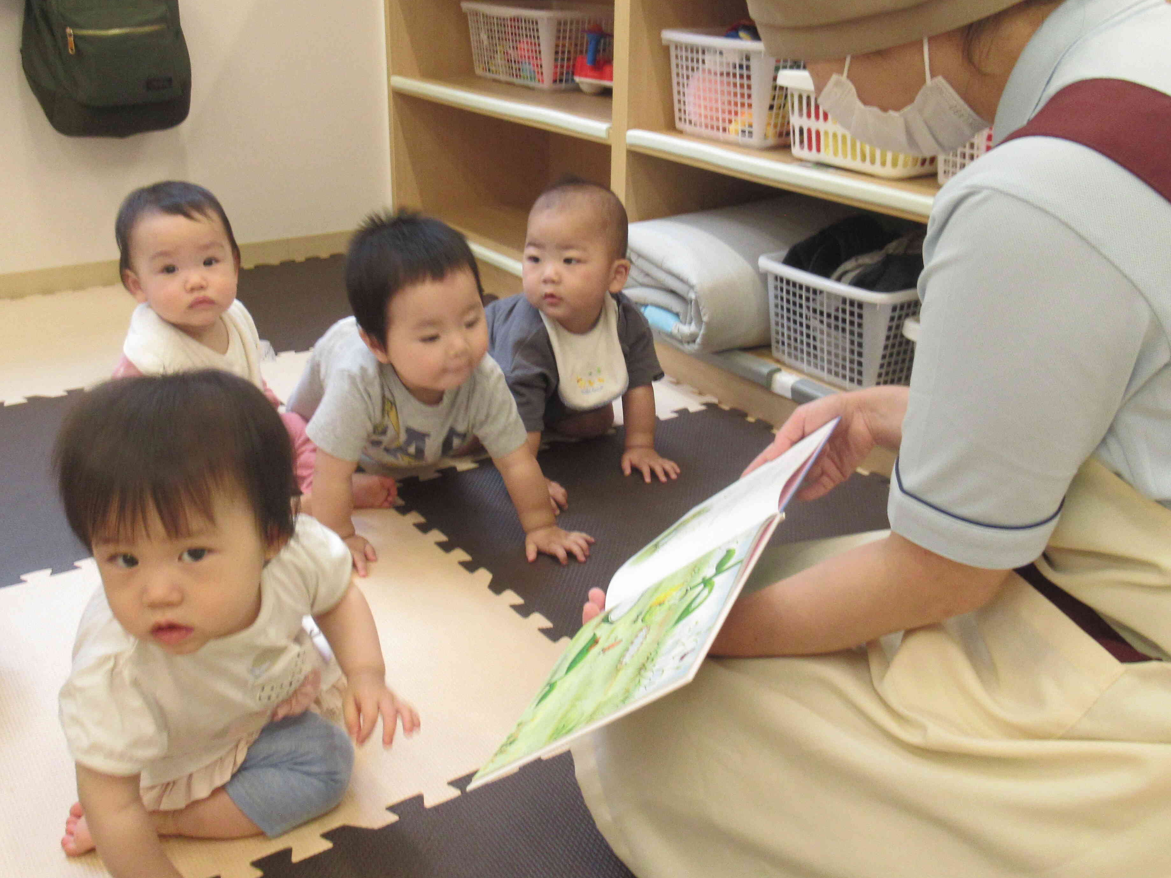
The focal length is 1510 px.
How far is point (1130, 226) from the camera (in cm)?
92.4
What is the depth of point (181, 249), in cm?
162.8
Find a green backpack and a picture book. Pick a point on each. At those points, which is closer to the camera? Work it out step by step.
Green backpack: at (105, 23), depth ≈ 214.5 cm
Picture book: at (659, 612), depth ≈ 108.4 cm
Compare the depths: 108.4 < 214.5
Answer: picture book
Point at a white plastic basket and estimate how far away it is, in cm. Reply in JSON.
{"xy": [837, 138], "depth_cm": 175.2}
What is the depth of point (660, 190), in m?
2.065
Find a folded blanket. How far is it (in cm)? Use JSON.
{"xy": [717, 267], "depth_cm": 189.1}
